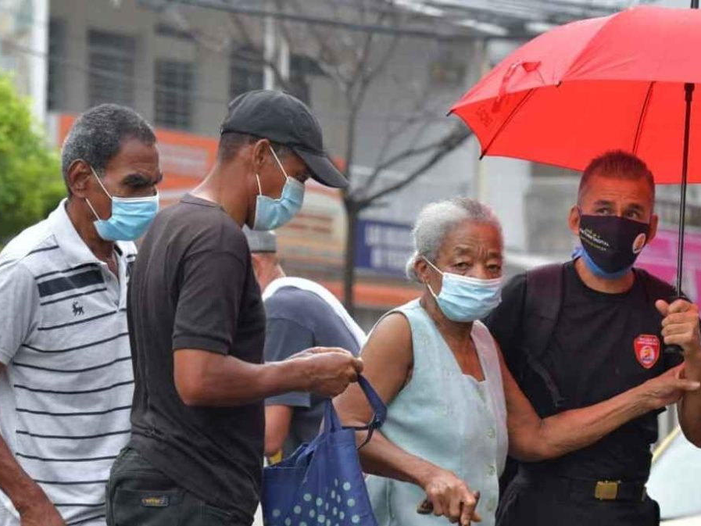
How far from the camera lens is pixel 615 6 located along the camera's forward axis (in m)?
10.7

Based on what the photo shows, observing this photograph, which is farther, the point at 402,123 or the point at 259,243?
the point at 402,123

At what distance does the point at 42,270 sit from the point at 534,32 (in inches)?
1008

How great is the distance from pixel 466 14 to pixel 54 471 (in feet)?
88.2

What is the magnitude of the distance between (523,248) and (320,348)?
35.2 metres

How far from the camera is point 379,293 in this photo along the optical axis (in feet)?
123

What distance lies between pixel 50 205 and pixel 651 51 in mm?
19249

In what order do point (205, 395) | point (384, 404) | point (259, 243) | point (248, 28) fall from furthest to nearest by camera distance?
point (248, 28)
point (259, 243)
point (384, 404)
point (205, 395)

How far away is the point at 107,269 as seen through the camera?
7318mm

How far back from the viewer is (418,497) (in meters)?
7.15

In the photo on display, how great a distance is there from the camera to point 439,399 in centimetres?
711

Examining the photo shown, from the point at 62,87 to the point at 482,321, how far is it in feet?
91.5

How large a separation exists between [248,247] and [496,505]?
1.57 metres

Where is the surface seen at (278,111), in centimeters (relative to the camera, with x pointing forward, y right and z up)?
(630, -17, 37)

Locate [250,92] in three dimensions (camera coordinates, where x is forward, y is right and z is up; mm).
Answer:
(6575, -254, 432)

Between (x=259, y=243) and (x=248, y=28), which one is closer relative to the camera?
(x=259, y=243)

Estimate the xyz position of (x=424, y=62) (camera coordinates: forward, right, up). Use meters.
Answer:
(39.14, 1.12, 3.02)

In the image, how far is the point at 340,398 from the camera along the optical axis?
713cm

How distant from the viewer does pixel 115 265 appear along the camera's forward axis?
24.5 ft

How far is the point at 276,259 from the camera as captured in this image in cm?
1000

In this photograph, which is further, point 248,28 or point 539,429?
point 248,28

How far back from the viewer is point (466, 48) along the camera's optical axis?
3989 centimetres

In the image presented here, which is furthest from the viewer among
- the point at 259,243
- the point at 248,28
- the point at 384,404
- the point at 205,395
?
the point at 248,28
